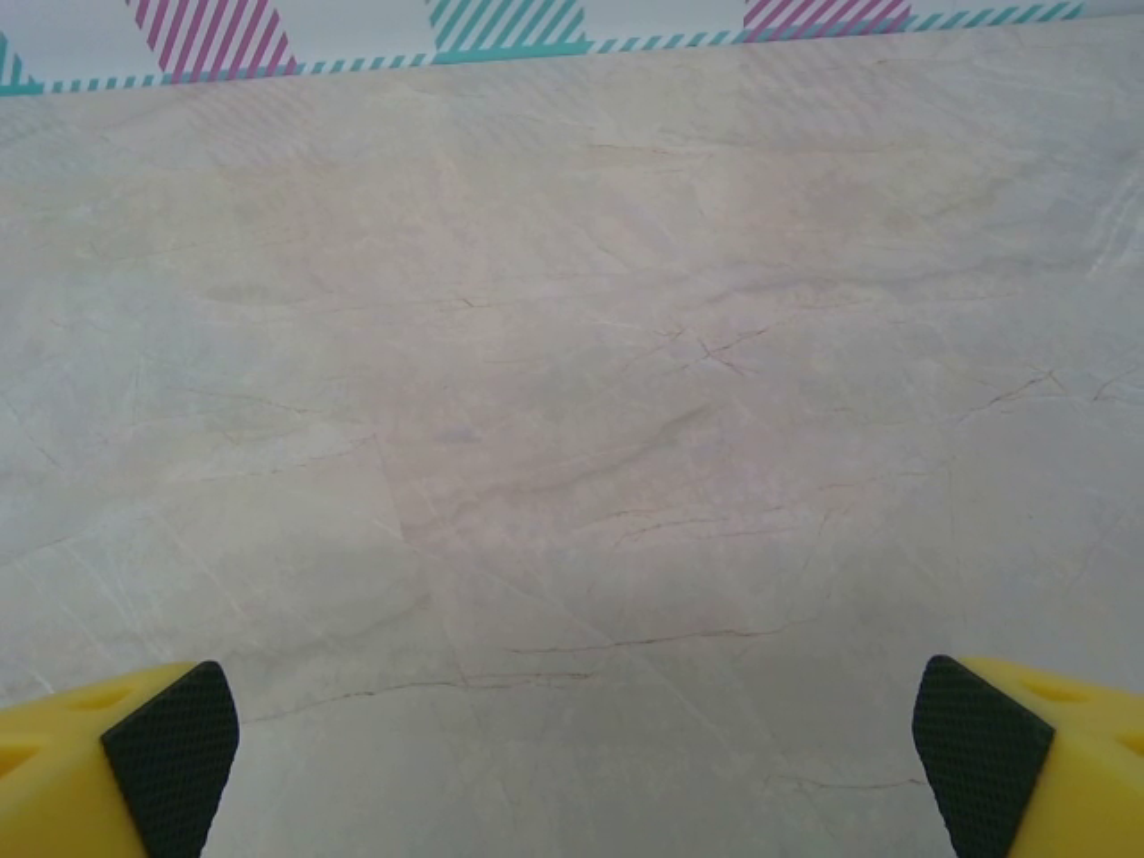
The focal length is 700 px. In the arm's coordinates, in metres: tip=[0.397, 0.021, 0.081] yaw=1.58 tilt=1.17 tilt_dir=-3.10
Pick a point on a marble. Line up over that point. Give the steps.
Marble: pixel (574, 424)
Spot straight below the gripper: (605, 816)
Error right in the image ~ -0.004 m
Error up in the image ~ 0.106 m
Image right, in the arm's axes = (cos(yaw), sin(yaw)) = (cos(1.58), sin(1.58)) = (-0.009, 1.000)
Image up, in the arm's axes = (-sin(yaw), cos(yaw)) = (-1.000, -0.009)
Move = error right * image right + error up * image up = -0.004 * (-0.009, 1.000) + 0.106 * (-1.000, -0.009) = (-0.106, -0.005) m
Goal = tip + move = (0.397, 0.021) + (-0.106, -0.005) = (0.291, 0.016) m
Distance to move = sqrt((-0.106)**2 + (-0.005)**2) = 0.106 m
Lined up before the move (within 0.02 m)? 0.106 >= 0.02, so no
